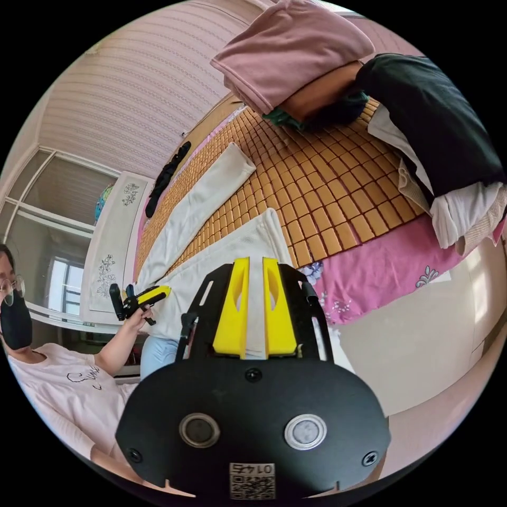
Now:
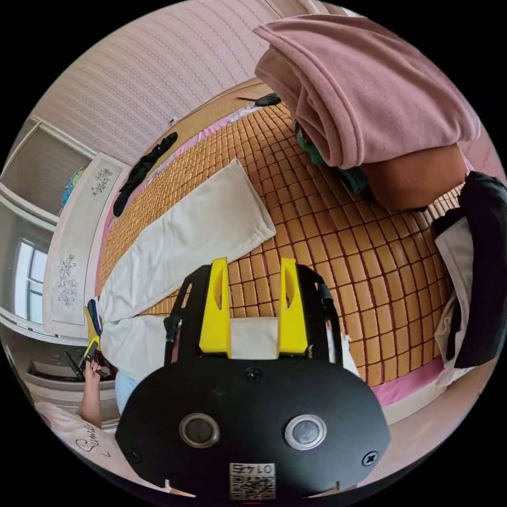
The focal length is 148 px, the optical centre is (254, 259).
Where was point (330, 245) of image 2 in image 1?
[289, 163]
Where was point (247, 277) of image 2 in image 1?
[242, 199]
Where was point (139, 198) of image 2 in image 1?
[167, 195]
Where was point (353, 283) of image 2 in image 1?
[306, 176]
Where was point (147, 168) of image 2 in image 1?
[170, 173]
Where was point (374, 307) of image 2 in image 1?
[326, 184]
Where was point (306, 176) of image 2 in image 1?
[274, 135]
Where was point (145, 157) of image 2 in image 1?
[167, 166]
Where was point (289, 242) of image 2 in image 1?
[264, 171]
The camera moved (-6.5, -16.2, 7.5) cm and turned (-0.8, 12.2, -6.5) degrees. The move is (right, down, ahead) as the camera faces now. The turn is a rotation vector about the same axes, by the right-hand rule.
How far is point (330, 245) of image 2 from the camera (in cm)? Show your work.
Match in image 1: (289, 163)
Lens distortion: too large to triangulate
Depth ≈ 17.7 cm
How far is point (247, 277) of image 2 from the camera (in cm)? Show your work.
Match in image 1: (242, 199)
Lens distortion: small
With the camera's turn undone = (242, 199) rotated by (0.8, -12.2, 6.5) degrees = (217, 191)
Disparity in y = 191 − 277 = -86 px
Pixels from centre = 191 − 259 = -68 px
Depth = (focal length × move down − pixels from centre × move ahead) / disparity = (148 × (-16.2) − (-68) × 7.5) / (-86) = (-2397.6 − (-510)) / (-86) = -1887.6 / (-86) = 21.9 cm
